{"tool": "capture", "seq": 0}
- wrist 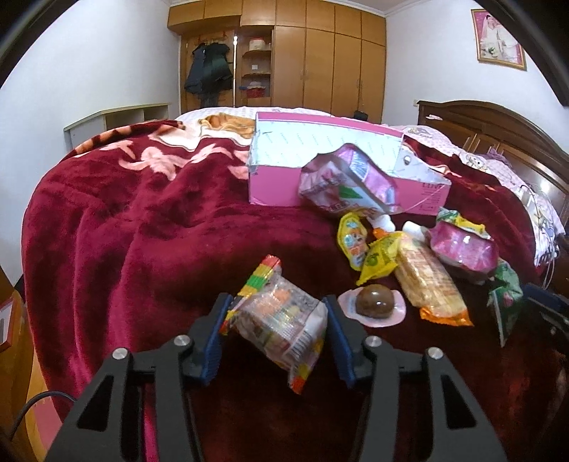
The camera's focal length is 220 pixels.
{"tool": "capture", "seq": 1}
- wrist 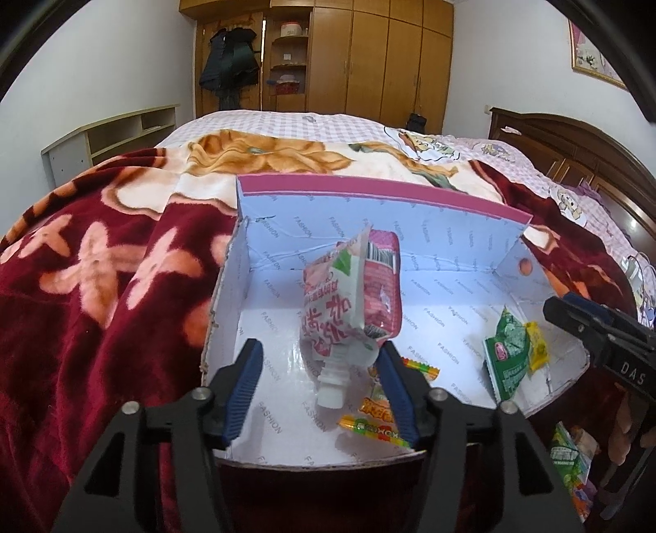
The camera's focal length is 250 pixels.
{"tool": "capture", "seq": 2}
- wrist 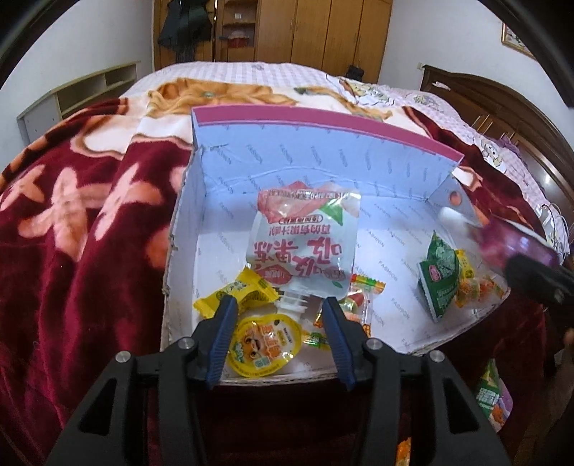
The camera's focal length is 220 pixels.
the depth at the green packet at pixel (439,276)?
About 5.5 inches.
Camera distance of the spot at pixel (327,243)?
About 4.9 inches.
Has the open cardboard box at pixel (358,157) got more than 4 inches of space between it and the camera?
Yes.
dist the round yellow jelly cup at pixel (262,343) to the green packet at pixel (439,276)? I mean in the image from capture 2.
About 5.7 inches.
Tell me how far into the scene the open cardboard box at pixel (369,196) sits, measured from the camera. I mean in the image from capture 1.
About 6.9 inches.
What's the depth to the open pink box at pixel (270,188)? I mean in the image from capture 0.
About 8.8 inches.
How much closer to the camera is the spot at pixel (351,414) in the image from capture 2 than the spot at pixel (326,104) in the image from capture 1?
81.9 inches.
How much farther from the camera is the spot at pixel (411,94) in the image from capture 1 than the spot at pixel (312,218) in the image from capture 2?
76.8 inches.
